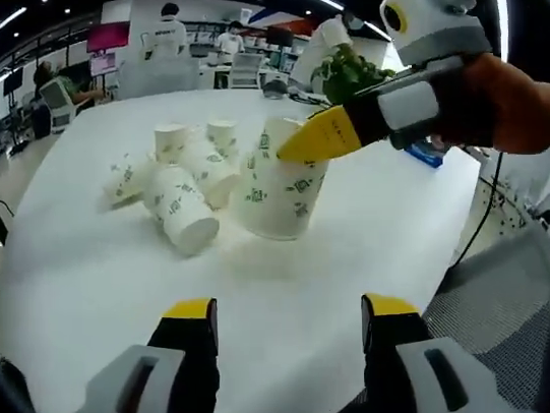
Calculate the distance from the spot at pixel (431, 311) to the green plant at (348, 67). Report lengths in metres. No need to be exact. 0.77
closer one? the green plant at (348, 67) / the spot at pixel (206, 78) green plant at (348, 67)
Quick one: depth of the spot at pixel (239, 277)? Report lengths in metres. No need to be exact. 0.21
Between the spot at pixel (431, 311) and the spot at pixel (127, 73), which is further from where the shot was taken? spot at pixel (127, 73)
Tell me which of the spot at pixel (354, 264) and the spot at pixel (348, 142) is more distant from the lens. spot at pixel (354, 264)
